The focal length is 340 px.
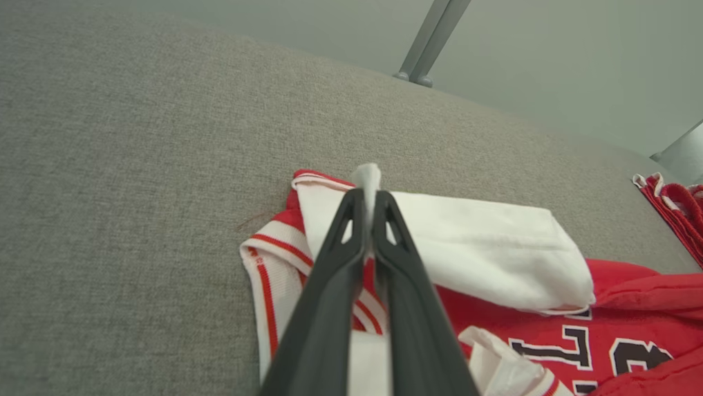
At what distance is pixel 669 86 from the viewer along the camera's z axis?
0.817 metres

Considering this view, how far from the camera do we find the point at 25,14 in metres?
0.207

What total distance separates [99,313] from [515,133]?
36.8 centimetres

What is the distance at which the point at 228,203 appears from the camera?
0.172m

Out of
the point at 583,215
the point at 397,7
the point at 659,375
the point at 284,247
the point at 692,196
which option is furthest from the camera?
the point at 397,7

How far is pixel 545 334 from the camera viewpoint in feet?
0.628

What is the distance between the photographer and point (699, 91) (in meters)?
0.842

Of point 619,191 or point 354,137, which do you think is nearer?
point 354,137

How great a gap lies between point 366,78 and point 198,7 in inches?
13.90

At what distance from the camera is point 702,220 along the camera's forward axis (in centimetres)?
34.8

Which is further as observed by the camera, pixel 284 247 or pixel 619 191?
pixel 619 191

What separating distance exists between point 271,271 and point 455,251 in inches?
3.48

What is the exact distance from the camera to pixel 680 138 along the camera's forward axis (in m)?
0.988

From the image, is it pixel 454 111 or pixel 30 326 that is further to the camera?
pixel 454 111

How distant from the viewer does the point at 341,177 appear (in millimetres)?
213

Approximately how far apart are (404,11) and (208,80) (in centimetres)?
46.7

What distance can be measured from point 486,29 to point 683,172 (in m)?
0.872

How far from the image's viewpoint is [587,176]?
1.161ft

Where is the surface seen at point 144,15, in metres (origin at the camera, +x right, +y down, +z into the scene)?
(-0.159, -0.139, 0.255)

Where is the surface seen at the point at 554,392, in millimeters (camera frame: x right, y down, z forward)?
(93, 89, 155)

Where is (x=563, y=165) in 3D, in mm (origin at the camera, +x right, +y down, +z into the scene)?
(219, -33, 350)

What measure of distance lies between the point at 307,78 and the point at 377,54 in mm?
402

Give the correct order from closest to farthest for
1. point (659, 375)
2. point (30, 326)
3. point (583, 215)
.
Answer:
point (30, 326)
point (659, 375)
point (583, 215)
